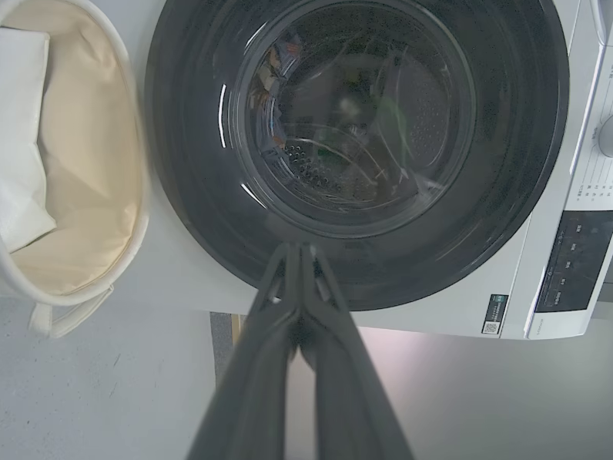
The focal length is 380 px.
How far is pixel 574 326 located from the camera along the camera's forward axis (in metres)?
0.503

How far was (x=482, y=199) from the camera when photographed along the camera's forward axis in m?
0.404

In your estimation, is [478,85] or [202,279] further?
[202,279]

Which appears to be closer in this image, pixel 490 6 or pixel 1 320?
pixel 490 6

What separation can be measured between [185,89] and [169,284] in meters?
0.314

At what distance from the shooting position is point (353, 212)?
47.4 cm

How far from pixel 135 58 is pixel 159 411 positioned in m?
1.023

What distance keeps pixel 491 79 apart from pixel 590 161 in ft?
0.485

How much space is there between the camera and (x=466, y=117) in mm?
398

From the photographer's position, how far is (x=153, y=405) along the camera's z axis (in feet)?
3.486

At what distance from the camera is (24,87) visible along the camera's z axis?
35.8 centimetres

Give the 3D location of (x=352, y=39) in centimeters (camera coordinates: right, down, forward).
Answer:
(5.0, -20.7, 39.8)

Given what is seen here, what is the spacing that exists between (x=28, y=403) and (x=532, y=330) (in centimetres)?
78.2

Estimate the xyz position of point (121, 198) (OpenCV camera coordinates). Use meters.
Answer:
(-0.229, -0.039, 0.465)

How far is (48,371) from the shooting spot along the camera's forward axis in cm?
66.2

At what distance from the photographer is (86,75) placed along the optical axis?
0.379m

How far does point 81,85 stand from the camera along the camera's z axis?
38.6 cm

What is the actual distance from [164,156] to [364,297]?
0.284 metres

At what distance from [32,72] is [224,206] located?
0.233 m

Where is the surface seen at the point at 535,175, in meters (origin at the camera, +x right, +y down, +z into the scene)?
(0.227, -0.054, 0.367)
